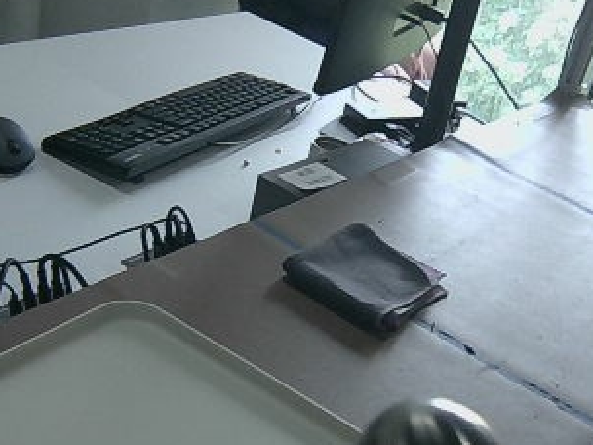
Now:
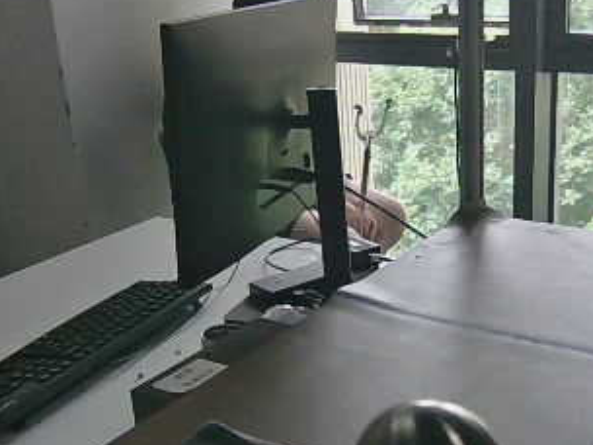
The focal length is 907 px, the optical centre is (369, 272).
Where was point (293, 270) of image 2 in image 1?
[383, 102]
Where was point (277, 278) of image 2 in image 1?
[371, 106]
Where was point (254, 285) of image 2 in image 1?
[350, 108]
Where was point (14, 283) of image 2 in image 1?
[115, 40]
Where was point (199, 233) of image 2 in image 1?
[342, 46]
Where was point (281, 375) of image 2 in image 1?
[404, 198]
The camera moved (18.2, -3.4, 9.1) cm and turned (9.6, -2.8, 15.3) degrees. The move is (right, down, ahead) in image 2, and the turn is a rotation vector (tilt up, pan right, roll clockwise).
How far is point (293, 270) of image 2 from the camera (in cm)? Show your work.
Match in image 1: (383, 102)
Lens distortion: small
With the camera's turn undone = (383, 102) rotated by (-9.6, 2.8, -15.3) degrees = (402, 251)
Disparity in x = 402 - 293 = 109 px
Pixels from centre = 402 - 369 = 33 px
Depth = (focal length · move right - pixels from centre · move ahead) / disparity = (907 · 18.2 - 33 · 9.1) / 109 = (16507.4 - 300.3) / 109 = 16207.1 / 109 = 148.7 cm
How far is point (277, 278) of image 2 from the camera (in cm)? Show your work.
Match in image 1: (371, 106)
Lens distortion: small
With the camera's turn undone = (371, 106) rotated by (-9.6, 2.8, -15.3) degrees = (391, 257)
Disparity in x = 391 - 277 = 114 px
Pixels from centre = 391 - 369 = 22 px
Depth = (focal length · move right - pixels from centre · move ahead) / disparity = (907 · 18.2 - 22 · 9.1) / 114 = (16507.4 - 200.2) / 114 = 16307.2 / 114 = 143.0 cm
